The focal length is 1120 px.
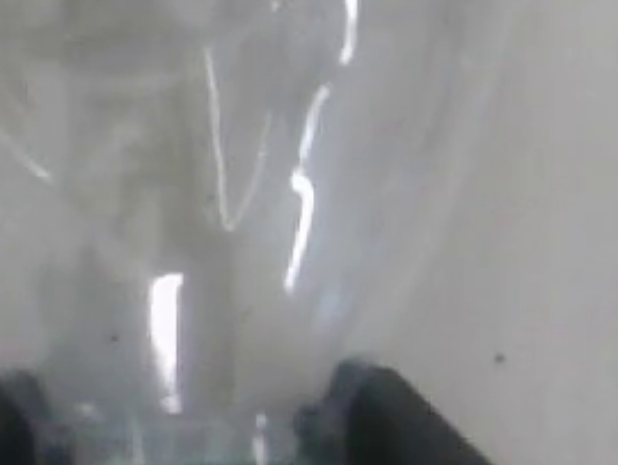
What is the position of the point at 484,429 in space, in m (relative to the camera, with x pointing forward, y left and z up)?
(0.134, -0.020, -0.023)

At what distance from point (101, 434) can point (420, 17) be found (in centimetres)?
6.1

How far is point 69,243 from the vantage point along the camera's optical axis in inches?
5.00

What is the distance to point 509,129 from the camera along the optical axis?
0.14 metres

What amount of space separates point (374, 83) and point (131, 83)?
0.093 ft

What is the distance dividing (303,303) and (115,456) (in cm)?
3.2

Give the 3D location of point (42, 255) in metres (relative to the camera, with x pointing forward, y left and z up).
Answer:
(0.128, 0.031, -0.003)

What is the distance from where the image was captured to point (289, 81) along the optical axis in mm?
130

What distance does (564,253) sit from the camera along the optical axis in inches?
5.35

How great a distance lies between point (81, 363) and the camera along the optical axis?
0.12 meters

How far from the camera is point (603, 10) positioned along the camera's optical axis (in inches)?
5.39

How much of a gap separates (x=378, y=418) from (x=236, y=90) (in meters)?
0.04

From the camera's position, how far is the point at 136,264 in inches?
4.95

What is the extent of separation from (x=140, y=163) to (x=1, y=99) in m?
0.02

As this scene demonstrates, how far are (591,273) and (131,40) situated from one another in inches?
2.35

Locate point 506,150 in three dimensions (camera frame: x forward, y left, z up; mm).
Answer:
(136, -23, 10)

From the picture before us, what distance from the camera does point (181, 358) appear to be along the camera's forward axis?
0.12 meters

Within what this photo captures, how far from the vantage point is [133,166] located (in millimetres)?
127
